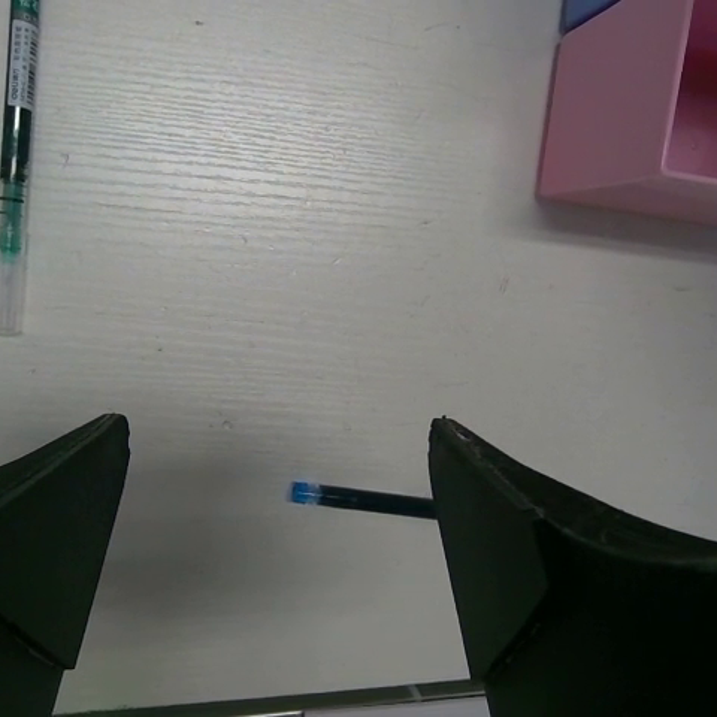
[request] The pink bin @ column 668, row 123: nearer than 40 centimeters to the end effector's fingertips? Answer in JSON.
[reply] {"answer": true}
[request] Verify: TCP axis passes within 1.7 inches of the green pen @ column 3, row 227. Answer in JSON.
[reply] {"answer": false}
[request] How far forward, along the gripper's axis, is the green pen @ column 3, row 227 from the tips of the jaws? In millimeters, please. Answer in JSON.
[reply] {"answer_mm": 95}
